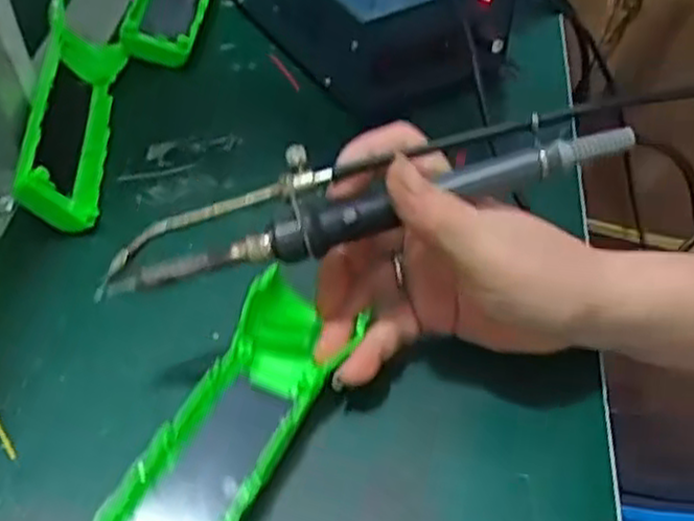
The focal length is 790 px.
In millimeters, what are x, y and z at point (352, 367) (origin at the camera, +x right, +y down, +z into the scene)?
(3, 45, 329)

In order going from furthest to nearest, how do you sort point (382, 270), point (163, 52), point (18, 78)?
point (163, 52)
point (18, 78)
point (382, 270)

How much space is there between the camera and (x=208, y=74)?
0.532 m

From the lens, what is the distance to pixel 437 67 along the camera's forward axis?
0.467 meters

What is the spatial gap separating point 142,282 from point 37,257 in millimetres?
125

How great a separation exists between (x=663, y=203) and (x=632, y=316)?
1.357ft

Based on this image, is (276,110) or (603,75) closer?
(276,110)

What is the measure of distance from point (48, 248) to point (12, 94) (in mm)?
81

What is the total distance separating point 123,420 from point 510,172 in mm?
194

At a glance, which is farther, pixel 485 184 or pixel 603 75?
pixel 603 75

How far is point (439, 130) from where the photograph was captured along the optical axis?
52.8 centimetres

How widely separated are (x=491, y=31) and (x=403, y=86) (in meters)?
0.062

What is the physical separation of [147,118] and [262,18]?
0.340 feet

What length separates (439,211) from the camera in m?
0.288

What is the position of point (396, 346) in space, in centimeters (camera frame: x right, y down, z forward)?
(2.2, 3.8, 34.4)

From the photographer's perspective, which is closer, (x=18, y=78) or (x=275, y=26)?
(x=18, y=78)

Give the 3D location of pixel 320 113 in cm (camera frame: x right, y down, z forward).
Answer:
(-1.6, -9.2, 50.3)

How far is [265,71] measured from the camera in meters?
0.528

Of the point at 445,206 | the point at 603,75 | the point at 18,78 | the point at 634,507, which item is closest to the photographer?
the point at 445,206

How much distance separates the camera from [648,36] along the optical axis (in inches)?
23.24

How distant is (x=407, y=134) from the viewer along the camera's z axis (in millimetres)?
317

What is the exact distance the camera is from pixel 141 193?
0.439m

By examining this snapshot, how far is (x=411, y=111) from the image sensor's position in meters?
0.511
